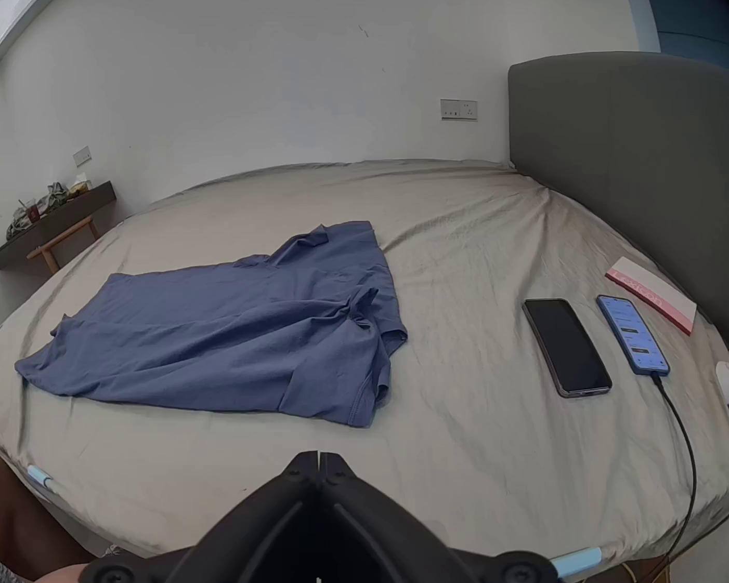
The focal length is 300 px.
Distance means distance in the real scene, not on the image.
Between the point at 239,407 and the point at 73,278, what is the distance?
0.906 metres

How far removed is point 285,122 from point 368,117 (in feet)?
1.282

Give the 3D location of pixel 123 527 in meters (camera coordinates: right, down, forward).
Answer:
(-0.208, 0.207, 0.140)

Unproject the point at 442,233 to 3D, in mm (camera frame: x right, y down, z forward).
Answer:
(158, -119, 586)

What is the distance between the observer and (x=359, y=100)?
47.25 inches

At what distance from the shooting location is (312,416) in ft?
0.842

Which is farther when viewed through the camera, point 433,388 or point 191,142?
point 191,142

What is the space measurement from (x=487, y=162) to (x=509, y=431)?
53.59 inches

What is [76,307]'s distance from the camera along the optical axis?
47.3 cm

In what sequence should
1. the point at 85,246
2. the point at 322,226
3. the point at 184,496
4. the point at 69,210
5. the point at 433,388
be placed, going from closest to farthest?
1. the point at 184,496
2. the point at 433,388
3. the point at 322,226
4. the point at 69,210
5. the point at 85,246

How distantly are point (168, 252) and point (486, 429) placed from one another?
0.776 meters

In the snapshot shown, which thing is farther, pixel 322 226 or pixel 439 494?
pixel 322 226

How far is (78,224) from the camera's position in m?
1.005

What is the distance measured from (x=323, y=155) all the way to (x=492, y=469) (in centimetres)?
142.8

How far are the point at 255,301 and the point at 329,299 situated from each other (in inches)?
4.46

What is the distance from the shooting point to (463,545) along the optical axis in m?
0.154

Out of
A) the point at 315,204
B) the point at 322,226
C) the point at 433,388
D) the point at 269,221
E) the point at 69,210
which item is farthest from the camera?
the point at 69,210

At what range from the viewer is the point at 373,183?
0.941 metres

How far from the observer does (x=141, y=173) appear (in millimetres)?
1318

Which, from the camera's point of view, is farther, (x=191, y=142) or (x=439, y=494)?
(x=191, y=142)

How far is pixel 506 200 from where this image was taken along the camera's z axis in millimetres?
775

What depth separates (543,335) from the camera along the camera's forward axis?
1.077 ft

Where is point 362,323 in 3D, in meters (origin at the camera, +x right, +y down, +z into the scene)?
(-0.002, 0.037, 0.345)
